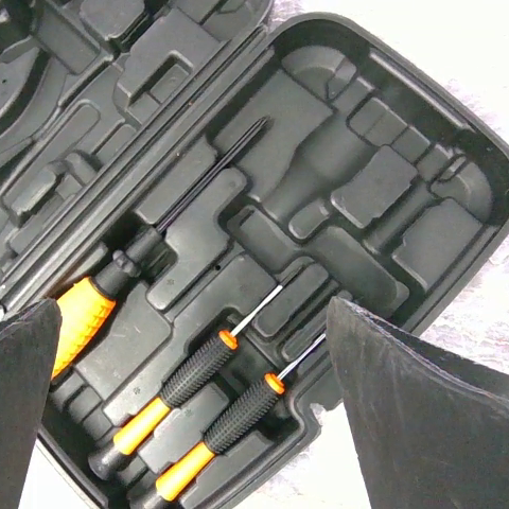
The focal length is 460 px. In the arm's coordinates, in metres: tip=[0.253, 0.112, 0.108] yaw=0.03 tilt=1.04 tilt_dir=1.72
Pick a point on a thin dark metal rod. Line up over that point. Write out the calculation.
Thin dark metal rod: pixel (259, 126)
Where the gripper would land: (225, 313)
Error right in the picture: about 0.018 m
Error up in the picture: about 0.094 m
Picture right, in the arm's axes = (cos(yaw), sin(yaw)) = (cos(0.03), sin(0.03)) = (1.000, 0.030)
Picture up, in the arm's axes = (-sin(yaw), cos(yaw)) = (-0.030, 1.000)
Move = error right * picture right + error up * picture up = 0.018 * (1.000, 0.030) + 0.094 * (-0.030, 1.000) = (0.015, 0.095) m
New position = tip + move = (0.253, 0.112) + (0.015, 0.095) = (0.268, 0.207) m
Distance to move = sqrt(0.015^2 + 0.095^2) = 0.096 m
Lined up to begin with (within 0.02 m)? 0.096 >= 0.02, so no
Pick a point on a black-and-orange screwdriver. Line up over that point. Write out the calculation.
Black-and-orange screwdriver: pixel (206, 361)
Where the gripper would land: (225, 313)
Error right in the picture: about -0.010 m
Error up in the picture: about -0.023 m
Picture right, in the arm's axes = (cos(yaw), sin(yaw)) = (cos(0.03), sin(0.03)) = (1.000, 0.030)
Picture up, in the arm's axes = (-sin(yaw), cos(yaw)) = (-0.030, 1.000)
Move = error right * picture right + error up * picture up = -0.010 * (1.000, 0.030) + (-0.023) * (-0.030, 1.000) = (-0.009, -0.023) m
New position = tip + move = (0.253, 0.112) + (-0.009, -0.023) = (0.244, 0.089) m
Distance to move = sqrt((-0.009)^2 + (-0.023)^2) = 0.025 m
Lined up to begin with (within 0.02 m)? 0.025 >= 0.02, so no
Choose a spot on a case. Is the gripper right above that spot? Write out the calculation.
Case: pixel (56, 117)
Where the gripper would land: (225, 313)
Error right in the picture: about -0.101 m
Error up in the picture: about 0.116 m
Picture right, in the arm's axes = (cos(yaw), sin(yaw)) = (cos(0.03), sin(0.03)) = (1.000, 0.030)
Picture up, in the arm's axes = (-sin(yaw), cos(yaw)) = (-0.030, 1.000)
Move = error right * picture right + error up * picture up = -0.101 * (1.000, 0.030) + 0.116 * (-0.030, 1.000) = (-0.104, 0.113) m
New position = tip + move = (0.253, 0.112) + (-0.104, 0.113) = (0.149, 0.225) m
Distance to move = sqrt((-0.104)^2 + 0.113^2) = 0.154 m
Lined up (within 0.02 m)? 0.154 >= 0.02, so no
